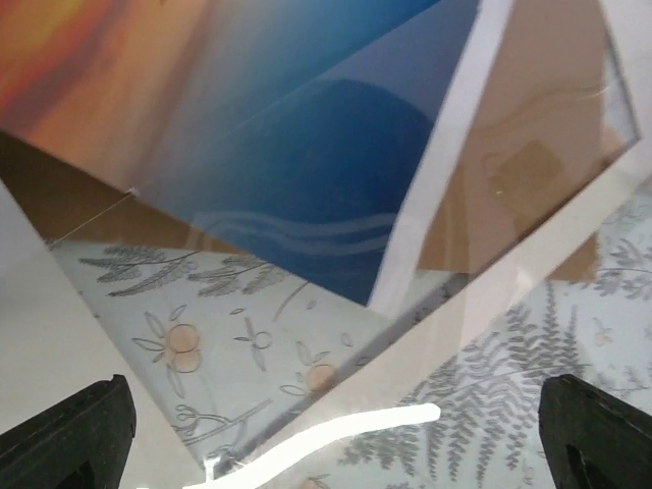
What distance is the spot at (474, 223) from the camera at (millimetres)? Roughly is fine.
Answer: 209 mm
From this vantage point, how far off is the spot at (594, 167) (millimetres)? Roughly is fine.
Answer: 251 mm
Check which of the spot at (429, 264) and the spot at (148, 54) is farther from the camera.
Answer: the spot at (429, 264)
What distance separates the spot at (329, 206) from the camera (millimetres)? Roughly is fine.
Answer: 173 mm
